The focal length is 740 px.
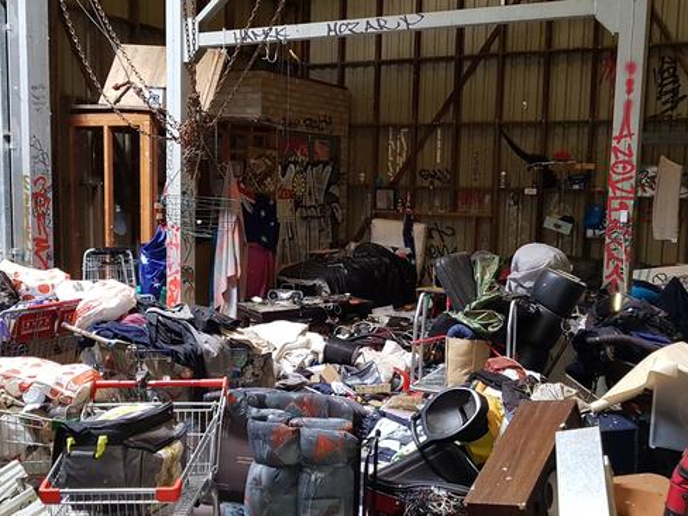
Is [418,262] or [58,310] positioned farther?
[418,262]

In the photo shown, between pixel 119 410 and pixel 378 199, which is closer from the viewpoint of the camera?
pixel 119 410

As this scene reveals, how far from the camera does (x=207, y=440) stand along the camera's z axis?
3.24 m

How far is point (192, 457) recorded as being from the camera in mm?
3046

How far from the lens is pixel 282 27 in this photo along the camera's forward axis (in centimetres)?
771

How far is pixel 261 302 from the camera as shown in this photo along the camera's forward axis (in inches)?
372

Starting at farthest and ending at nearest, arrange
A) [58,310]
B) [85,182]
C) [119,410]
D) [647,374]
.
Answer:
[85,182]
[58,310]
[647,374]
[119,410]

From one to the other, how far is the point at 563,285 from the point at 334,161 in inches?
337

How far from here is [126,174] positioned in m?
9.89

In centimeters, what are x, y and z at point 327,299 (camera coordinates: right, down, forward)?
(-22, 55, 980)

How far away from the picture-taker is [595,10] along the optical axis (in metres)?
6.43

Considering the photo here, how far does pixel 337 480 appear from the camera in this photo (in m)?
3.27

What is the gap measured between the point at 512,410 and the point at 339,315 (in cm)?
573

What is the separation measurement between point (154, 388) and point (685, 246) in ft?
32.6

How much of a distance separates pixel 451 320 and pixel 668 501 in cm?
295

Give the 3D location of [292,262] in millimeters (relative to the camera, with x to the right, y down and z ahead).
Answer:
(-835, 80, 11984)

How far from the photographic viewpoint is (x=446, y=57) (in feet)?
44.0

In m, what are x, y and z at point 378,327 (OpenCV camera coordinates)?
(0.39, 0.79, 8.47)

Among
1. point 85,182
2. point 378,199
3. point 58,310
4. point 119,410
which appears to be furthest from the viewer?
point 378,199

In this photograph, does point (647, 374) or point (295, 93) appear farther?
point (295, 93)

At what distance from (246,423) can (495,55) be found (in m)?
10.5

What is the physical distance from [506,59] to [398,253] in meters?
3.88

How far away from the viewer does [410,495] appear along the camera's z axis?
3480 millimetres
